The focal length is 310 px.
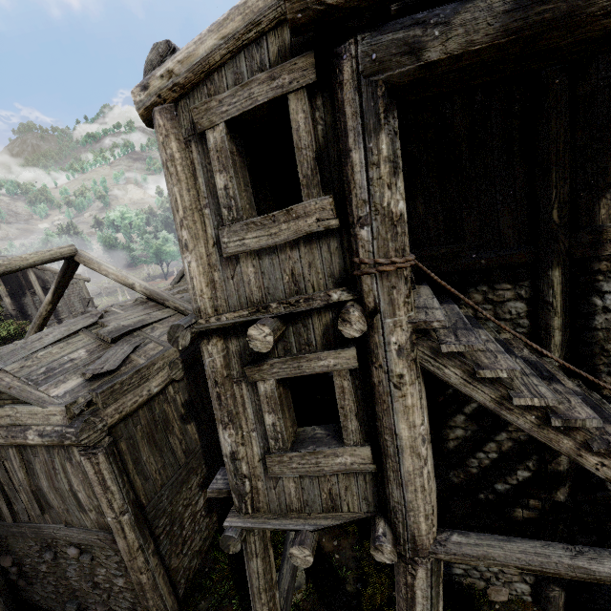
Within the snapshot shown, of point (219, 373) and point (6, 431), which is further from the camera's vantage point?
point (6, 431)

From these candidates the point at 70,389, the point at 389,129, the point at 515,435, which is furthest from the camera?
the point at 70,389

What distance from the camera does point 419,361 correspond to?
3.11 m

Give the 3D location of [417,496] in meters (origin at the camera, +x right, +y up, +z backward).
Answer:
(1.22, -2.09, -3.33)

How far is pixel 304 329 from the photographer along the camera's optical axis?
3.51 meters

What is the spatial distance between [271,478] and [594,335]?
16.7 ft

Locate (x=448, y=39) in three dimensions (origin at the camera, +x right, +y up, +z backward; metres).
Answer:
(1.08, 2.00, -2.30)

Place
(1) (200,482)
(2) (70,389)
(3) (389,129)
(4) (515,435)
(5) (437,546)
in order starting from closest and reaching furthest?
(3) (389,129)
(5) (437,546)
(4) (515,435)
(2) (70,389)
(1) (200,482)

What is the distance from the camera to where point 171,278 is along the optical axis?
212ft

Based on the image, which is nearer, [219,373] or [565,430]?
[565,430]

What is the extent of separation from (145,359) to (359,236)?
6.93 meters

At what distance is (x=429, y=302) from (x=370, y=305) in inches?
35.5

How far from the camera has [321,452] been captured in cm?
371

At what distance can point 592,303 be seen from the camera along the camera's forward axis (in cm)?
442

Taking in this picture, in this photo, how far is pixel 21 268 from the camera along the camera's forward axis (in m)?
8.90

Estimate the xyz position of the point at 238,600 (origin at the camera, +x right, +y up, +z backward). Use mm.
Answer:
(-1550, -6782, -7035)

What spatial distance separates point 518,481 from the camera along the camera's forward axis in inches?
208

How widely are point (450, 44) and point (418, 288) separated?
2628mm

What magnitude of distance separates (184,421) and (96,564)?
330 centimetres

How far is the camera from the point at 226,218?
3361 mm

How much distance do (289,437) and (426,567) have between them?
2.10 metres

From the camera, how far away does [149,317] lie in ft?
29.9

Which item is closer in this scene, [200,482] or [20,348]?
[20,348]
